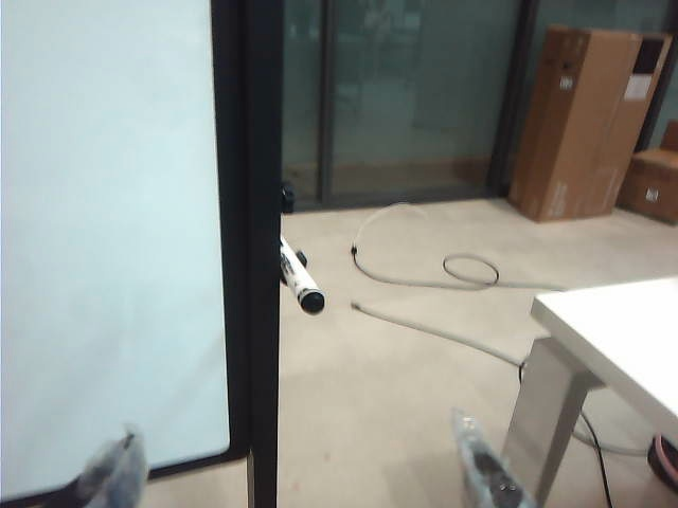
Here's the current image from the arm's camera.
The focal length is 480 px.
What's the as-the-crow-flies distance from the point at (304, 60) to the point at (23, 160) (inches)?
85.3 in or so.
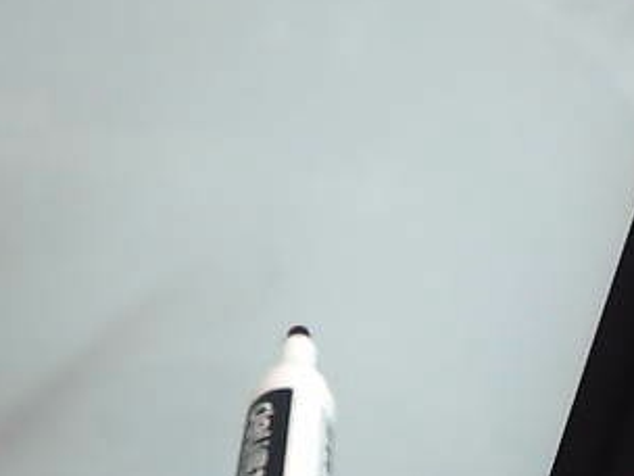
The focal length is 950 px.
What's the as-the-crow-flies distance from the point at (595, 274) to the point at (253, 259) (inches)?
4.3 in or so.
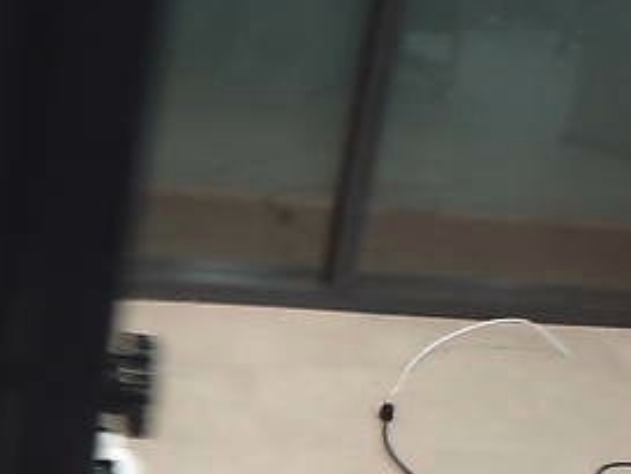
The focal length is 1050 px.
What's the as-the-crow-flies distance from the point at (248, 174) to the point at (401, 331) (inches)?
21.1 in or so.
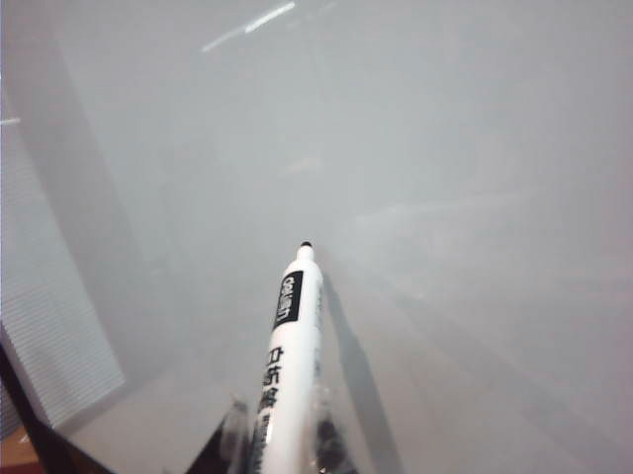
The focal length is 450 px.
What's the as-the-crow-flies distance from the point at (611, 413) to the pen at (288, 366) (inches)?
4.3 in or so.
